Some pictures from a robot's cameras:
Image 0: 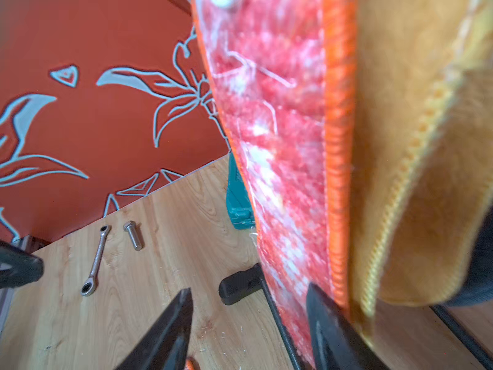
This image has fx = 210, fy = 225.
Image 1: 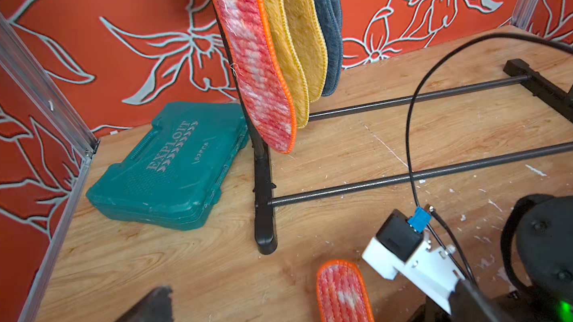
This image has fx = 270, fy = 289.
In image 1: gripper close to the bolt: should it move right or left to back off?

left

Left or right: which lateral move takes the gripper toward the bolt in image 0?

left

